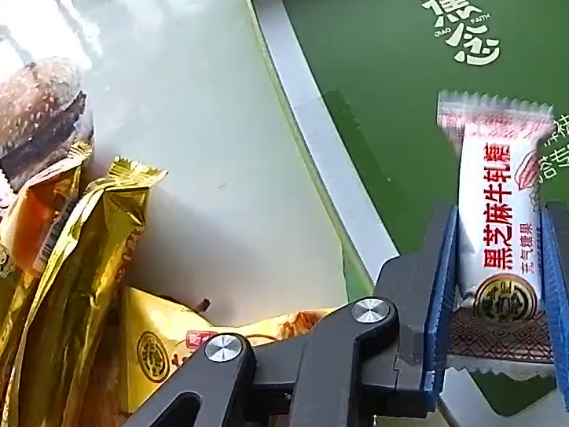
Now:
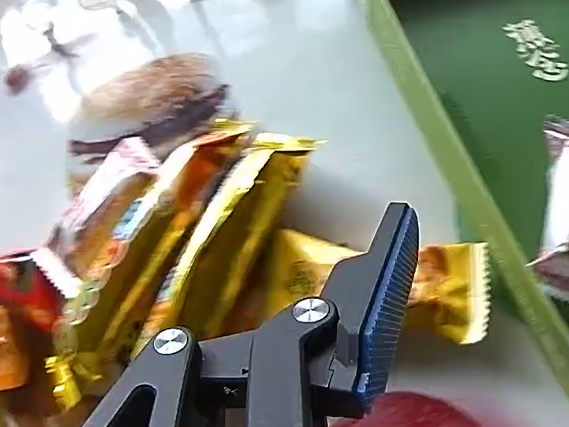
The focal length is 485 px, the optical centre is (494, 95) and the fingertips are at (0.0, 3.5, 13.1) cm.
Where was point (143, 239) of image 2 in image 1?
out of view
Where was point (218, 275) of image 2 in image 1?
[62, 347]
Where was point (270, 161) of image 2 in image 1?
[102, 204]
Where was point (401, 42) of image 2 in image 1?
[256, 28]
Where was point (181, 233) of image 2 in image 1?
[27, 293]
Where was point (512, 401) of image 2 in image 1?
out of view
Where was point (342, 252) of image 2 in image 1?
[194, 320]
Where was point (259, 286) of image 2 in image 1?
[114, 358]
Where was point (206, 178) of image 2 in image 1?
[45, 225]
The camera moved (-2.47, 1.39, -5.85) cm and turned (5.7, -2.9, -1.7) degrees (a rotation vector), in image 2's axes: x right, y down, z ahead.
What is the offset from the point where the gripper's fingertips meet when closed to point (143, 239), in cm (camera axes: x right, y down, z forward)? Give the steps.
In image 1: out of view, so can't triangulate
Estimated depth ~ 13.0 cm
Right of the camera ~ -12.2 cm
Down from the camera ~ 5.0 cm
From the fingertips = (right, down, depth) - fingertips = (-12.2, 5.0, 13.0) - (0.0, 3.5, 13.1) = (-12.2, 1.5, -0.1) cm
Between the fingers? no
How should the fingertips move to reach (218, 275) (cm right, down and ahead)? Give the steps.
In image 1: (62, 347)
Lens distortion: too large to triangulate
Estimated depth ~ 13.3 cm
Right of the camera ~ -9.1 cm
Down from the camera ~ 5.9 cm
From the fingertips = (right, down, depth) - fingertips = (-9.1, 5.9, 13.3) - (0.0, 3.5, 13.1) = (-9.1, 2.4, 0.2) cm
Between the fingers? no
